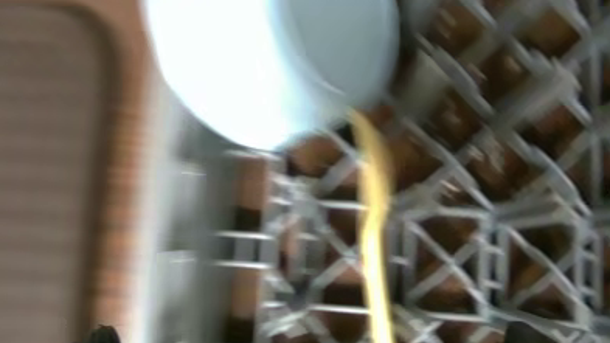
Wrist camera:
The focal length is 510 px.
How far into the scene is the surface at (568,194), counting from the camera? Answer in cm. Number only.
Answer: 26.8
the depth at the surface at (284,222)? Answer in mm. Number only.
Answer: 276
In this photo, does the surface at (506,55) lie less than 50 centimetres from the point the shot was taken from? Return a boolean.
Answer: true
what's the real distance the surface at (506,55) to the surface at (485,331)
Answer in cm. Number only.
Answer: 15.5
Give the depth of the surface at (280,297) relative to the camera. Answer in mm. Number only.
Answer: 270
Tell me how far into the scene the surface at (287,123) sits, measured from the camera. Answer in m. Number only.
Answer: 0.209
